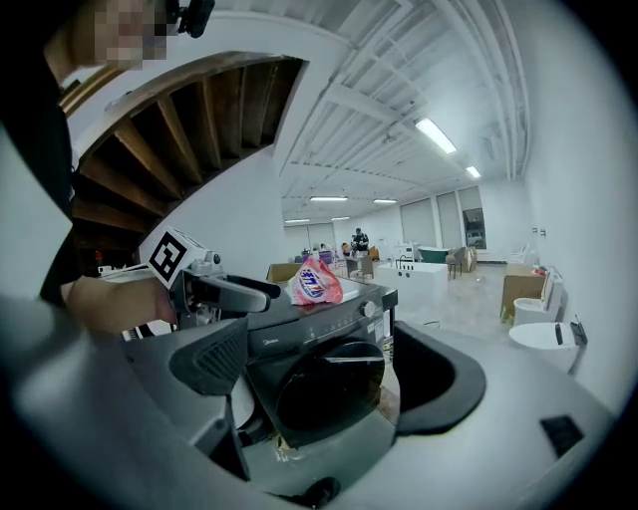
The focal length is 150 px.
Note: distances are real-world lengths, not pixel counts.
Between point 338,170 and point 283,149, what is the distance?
4.950ft

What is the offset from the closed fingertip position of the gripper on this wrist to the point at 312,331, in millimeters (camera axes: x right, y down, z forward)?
(-19, 202, 344)

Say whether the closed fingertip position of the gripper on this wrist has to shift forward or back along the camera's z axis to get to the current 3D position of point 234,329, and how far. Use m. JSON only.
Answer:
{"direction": "back", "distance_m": 0.039}

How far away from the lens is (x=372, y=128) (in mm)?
1661

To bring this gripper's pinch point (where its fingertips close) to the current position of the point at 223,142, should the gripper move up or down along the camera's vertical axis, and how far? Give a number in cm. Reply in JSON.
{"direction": "up", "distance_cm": 112.6}

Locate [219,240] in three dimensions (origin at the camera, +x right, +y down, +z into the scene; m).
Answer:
(-1.090, -0.123, 1.450)

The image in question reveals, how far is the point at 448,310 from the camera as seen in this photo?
194.4cm

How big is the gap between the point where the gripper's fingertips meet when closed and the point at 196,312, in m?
0.172

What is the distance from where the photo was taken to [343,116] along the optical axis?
4.653 ft

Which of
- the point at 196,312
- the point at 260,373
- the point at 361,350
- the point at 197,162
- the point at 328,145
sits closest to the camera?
the point at 196,312

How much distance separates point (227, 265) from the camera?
4.908 feet

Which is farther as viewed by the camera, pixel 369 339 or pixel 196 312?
pixel 369 339

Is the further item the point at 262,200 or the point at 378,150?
the point at 378,150

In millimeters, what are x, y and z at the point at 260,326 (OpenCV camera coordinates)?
(-175, 218, 398)

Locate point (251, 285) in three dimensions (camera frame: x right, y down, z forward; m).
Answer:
(-0.121, 0.059, 0.247)

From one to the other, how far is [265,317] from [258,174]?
1762mm

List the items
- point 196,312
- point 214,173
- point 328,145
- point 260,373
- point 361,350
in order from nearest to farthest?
point 196,312
point 260,373
point 361,350
point 214,173
point 328,145

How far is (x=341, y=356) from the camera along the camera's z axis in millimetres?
460

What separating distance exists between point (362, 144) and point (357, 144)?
0.270 feet

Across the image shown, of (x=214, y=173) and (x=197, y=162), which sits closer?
(x=197, y=162)

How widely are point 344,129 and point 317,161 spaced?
0.863 metres

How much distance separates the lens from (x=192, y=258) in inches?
7.21

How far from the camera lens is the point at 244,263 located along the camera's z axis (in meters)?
1.593

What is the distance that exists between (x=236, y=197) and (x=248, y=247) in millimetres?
588

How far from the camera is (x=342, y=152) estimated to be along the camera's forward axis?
2.258 meters

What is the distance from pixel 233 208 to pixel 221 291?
169.4 cm

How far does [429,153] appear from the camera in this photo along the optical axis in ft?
7.161
